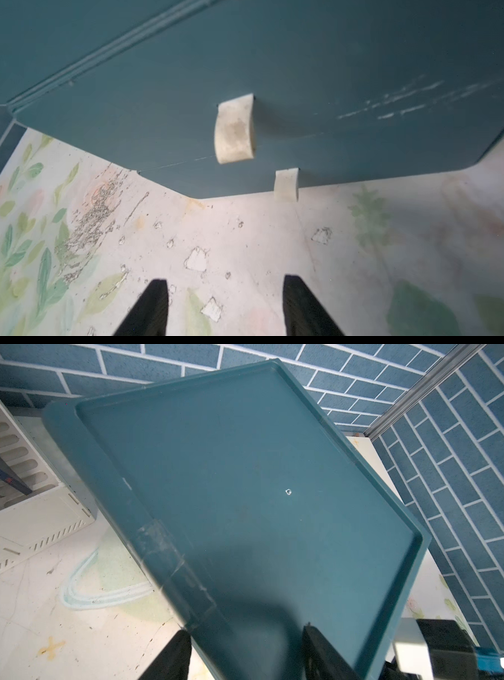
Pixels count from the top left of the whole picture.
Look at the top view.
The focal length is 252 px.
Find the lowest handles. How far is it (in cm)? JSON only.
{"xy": [286, 184], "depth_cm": 14.3}
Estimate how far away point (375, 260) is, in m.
0.147
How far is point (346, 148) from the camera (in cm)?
12.2
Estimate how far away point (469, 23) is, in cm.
6.0
